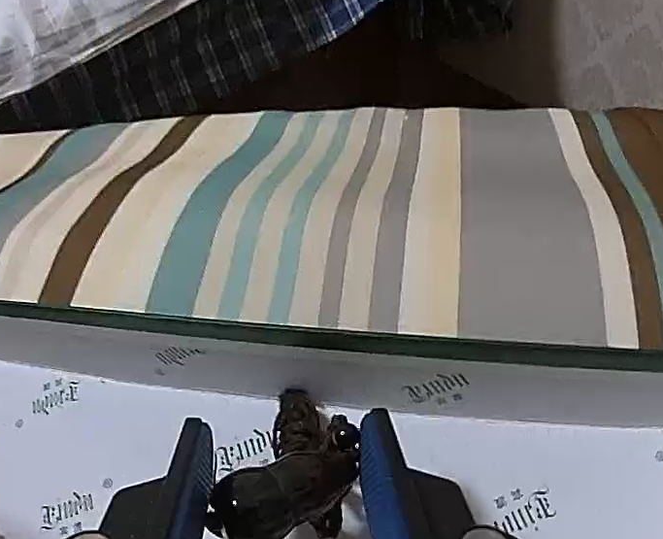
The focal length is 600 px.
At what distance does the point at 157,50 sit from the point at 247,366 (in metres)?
0.476

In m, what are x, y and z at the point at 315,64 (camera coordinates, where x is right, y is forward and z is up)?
(-0.017, 0.746, 0.267)

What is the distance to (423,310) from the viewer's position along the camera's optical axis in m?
0.178

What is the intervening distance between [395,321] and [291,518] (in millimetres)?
78

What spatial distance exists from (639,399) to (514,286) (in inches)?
2.14

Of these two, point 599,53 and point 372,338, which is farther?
point 599,53

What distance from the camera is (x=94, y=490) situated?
15.7 centimetres

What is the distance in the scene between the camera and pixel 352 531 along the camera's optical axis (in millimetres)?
142

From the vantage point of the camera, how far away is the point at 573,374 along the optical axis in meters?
0.136

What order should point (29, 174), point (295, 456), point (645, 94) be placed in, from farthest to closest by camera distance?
point (645, 94)
point (29, 174)
point (295, 456)

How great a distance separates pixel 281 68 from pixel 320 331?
60.4cm

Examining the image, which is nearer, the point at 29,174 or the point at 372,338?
the point at 372,338

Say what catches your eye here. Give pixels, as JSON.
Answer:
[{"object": "dark braided bracelet", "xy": [300, 469]}]

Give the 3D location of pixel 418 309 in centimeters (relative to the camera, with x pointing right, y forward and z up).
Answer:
(2.6, 17.9, -1.2)

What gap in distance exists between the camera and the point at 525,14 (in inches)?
31.58

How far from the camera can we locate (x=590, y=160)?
23.0cm

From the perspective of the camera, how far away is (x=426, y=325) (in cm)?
17.5

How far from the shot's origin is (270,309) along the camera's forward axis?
0.623ft
